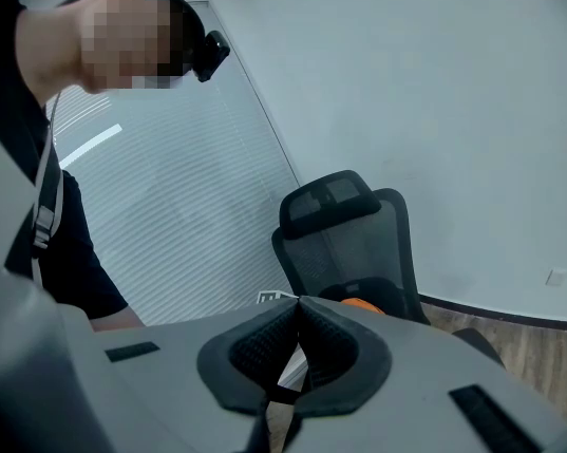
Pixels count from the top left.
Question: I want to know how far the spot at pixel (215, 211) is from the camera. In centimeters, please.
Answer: 59.4 cm.

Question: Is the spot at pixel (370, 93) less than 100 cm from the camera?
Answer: Yes.

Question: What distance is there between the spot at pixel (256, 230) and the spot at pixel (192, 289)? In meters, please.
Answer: Looks like 0.342 m.

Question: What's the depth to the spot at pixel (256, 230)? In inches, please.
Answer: I'd estimate 26.4 in.

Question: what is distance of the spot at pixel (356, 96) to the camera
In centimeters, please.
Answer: The spot at pixel (356, 96) sits about 51.3 cm away.

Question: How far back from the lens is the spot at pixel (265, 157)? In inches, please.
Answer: Around 26.6 in.

